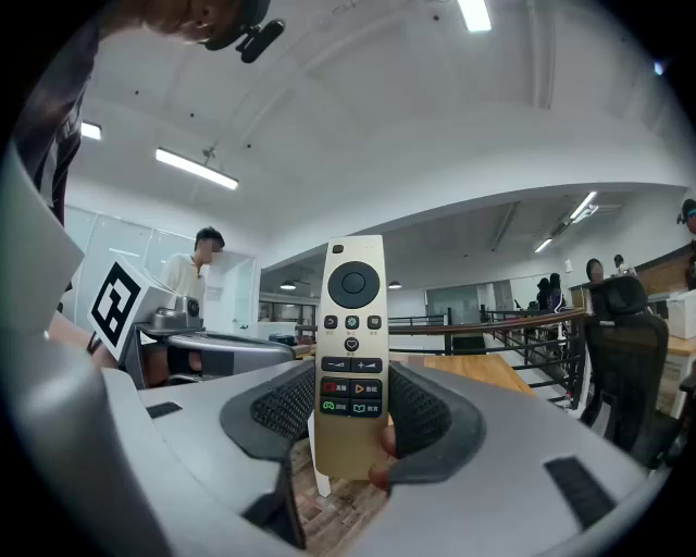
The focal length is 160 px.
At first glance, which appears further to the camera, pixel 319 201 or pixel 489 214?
pixel 489 214

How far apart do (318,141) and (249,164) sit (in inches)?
57.33

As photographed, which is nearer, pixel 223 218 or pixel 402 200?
pixel 402 200

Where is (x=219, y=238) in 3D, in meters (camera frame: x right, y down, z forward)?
(-1.256, -0.397, 1.310)

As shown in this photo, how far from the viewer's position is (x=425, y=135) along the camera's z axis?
6.128ft

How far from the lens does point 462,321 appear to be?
5.579m

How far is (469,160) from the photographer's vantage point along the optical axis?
4.861 ft

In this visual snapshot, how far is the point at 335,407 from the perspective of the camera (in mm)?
95

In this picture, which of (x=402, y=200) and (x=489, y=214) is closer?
(x=402, y=200)

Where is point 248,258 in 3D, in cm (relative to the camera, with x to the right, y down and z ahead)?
(-248.8, -53.3, 364.1)

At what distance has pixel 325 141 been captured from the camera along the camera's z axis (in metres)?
2.316

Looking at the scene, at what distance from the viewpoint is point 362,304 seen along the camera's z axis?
10.9cm

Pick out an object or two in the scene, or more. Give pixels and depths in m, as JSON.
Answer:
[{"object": "cream-gold remote", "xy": [350, 348], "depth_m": 0.101}]

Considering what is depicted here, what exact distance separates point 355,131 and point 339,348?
10.493 feet

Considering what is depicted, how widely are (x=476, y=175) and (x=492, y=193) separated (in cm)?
30.5

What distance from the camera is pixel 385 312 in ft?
0.345

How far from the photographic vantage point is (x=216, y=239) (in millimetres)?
1295

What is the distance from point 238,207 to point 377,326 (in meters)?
4.694
